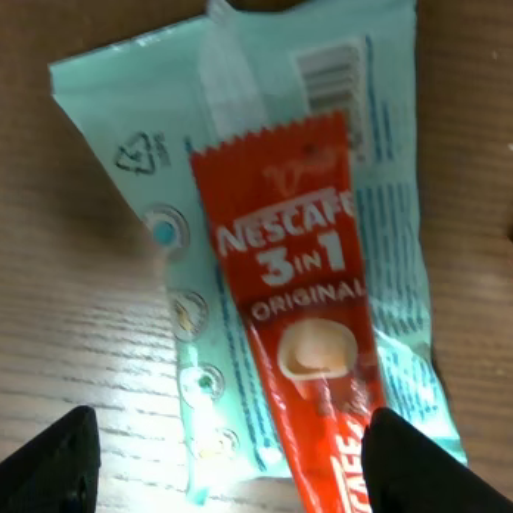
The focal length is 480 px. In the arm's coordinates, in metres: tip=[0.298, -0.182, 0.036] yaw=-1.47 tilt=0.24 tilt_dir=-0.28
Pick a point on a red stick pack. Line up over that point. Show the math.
Red stick pack: at (274, 179)
Where the gripper would land: (215, 377)
Error right in the image ~ 0.012 m
Error up in the image ~ 0.049 m
Image right, in the arm's axes = (cos(yaw), sin(yaw)) = (cos(-1.47), sin(-1.47)) = (0.101, -0.995)
Image up, in the arm's axes = (-sin(yaw), cos(yaw)) = (0.995, 0.101)
Move = error right * image right + error up * image up = 0.012 * (0.101, -0.995) + 0.049 * (0.995, 0.101) = (0.050, -0.007) m
Goal = tip + move = (0.298, -0.182) + (0.050, -0.007) = (0.348, -0.189) m
Distance to move = sqrt(0.050**2 + (-0.007)**2) = 0.050 m
Lined up to begin with (within 0.02 m)? 0.050 >= 0.02, so no
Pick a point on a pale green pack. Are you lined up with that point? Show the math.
Pale green pack: at (232, 72)
Where the gripper would land: (215, 377)
Error right in the image ~ 0.003 m
Error up in the image ~ 0.072 m
Image right, in the arm's axes = (cos(yaw), sin(yaw)) = (cos(-1.47), sin(-1.47)) = (0.101, -0.995)
Image up, in the arm's axes = (-sin(yaw), cos(yaw)) = (0.995, 0.101)
Move = error right * image right + error up * image up = 0.003 * (0.101, -0.995) + 0.072 * (0.995, 0.101) = (0.072, 0.004) m
Goal = tip + move = (0.298, -0.182) + (0.072, 0.004) = (0.370, -0.178) m
Distance to move = sqrt(0.072**2 + 0.004**2) = 0.072 m
Lined up (within 0.02 m)? 0.072 >= 0.02, so no
